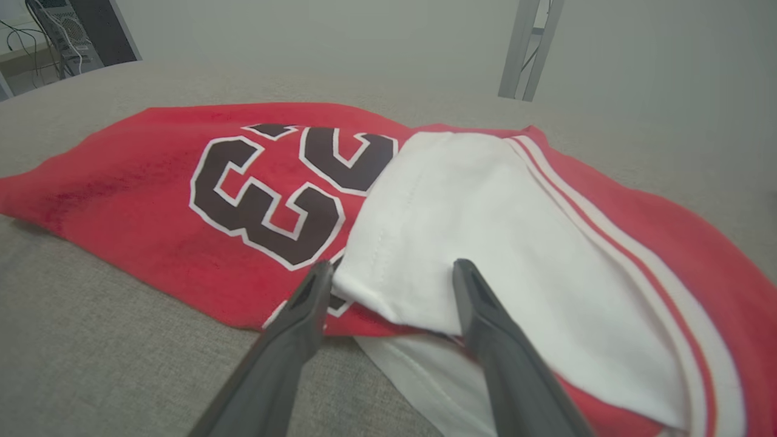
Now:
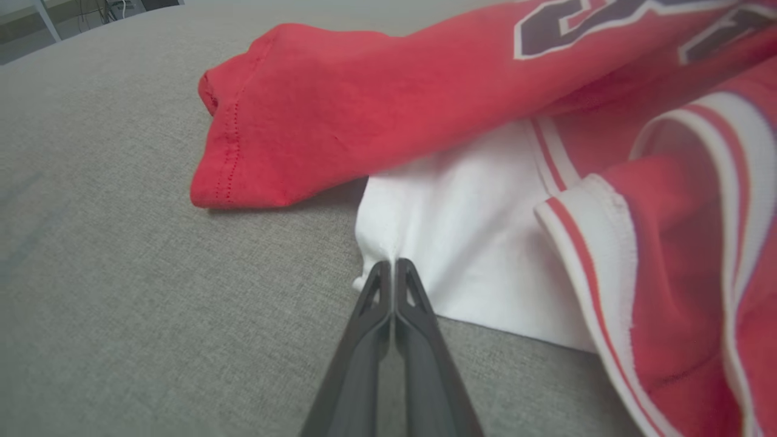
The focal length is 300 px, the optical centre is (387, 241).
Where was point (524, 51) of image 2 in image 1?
moved
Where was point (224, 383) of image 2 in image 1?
[163, 380]
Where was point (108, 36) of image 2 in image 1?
[64, 90]
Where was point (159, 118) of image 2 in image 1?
hidden
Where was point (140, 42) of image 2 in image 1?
[95, 96]
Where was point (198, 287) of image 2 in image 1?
[141, 303]
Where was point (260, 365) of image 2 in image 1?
[194, 361]
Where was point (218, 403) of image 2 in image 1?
[156, 396]
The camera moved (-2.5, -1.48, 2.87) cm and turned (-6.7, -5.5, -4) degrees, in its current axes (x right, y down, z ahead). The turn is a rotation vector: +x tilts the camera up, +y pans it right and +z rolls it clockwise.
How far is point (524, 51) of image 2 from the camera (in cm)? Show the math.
Match in image 1: it moved, so can't triangulate
Estimated depth ~ 11.0 cm
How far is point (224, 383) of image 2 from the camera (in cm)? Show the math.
Match in image 1: (163, 380)
Lens distortion: small
Without the rotation = (163, 380) rotated by (6.7, 5.5, 4) degrees = (206, 319)
Parallax in y = 319 - 383 = -64 px
Pixels from centre = 319 - 241 = 78 px
Depth = (focal length * move down - pixels from centre * move ahead) / parallax = (300 * (-1.48) - 78 * 2.87) / (-64) = (-444 - 223.86) / (-64) = -667.86 / (-64) = 10.4 cm
